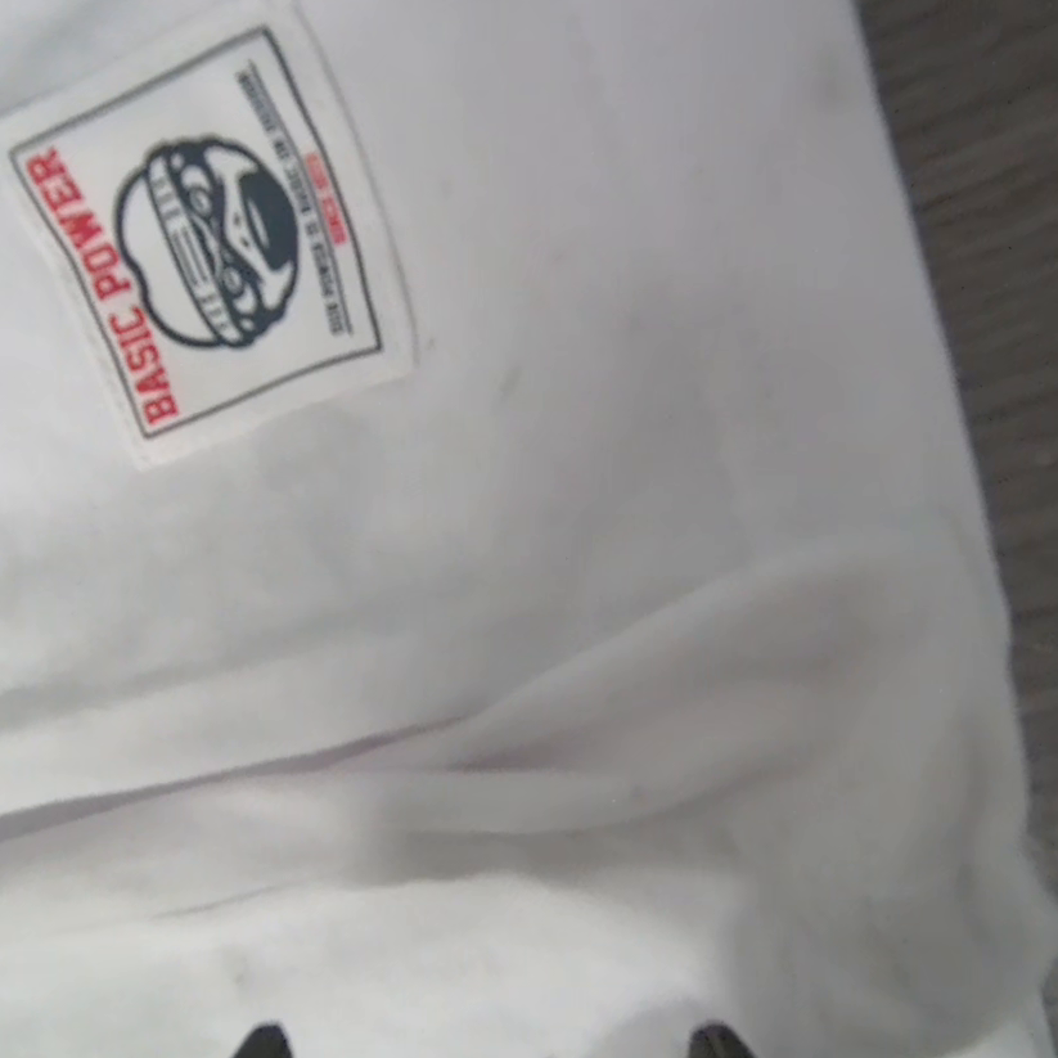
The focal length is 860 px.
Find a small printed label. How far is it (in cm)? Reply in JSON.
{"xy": [185, 171], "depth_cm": 10.1}
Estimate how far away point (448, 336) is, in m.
0.101
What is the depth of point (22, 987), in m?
0.133
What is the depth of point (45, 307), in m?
0.107
